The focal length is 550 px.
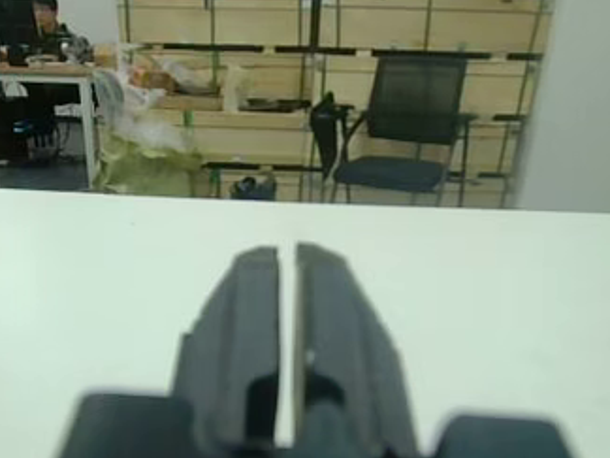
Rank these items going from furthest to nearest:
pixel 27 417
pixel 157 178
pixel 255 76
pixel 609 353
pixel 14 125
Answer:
pixel 14 125 > pixel 255 76 > pixel 157 178 > pixel 609 353 > pixel 27 417

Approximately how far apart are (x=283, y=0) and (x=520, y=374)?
325.9 cm

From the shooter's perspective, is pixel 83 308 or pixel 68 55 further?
pixel 68 55

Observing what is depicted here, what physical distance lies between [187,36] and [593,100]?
2.213m

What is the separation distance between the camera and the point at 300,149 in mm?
3195

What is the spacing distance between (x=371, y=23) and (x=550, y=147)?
45.50 inches

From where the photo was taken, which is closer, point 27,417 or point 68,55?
point 27,417

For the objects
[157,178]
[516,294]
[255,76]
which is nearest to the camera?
[516,294]

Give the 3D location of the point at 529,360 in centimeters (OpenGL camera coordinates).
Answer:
(12.9, -7.6, -31.8)

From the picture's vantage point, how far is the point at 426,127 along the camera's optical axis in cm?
296.1

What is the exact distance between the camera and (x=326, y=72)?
3200 millimetres

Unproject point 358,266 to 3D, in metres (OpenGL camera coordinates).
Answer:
(0.043, -0.031, -0.448)

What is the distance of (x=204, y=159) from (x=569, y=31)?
188.5 centimetres

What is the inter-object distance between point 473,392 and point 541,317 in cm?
11.7

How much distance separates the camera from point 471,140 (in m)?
3.235

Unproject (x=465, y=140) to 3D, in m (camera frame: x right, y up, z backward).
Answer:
(0.873, 0.473, -3.156)

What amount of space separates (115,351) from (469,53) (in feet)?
10.340

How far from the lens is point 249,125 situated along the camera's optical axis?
318.5cm

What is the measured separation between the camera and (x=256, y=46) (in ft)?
11.023

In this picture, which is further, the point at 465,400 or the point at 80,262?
the point at 80,262

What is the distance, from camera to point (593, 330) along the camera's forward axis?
0.355m

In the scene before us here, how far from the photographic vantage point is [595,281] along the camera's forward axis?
43.6 cm

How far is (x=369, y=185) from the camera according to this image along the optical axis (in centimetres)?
278.4
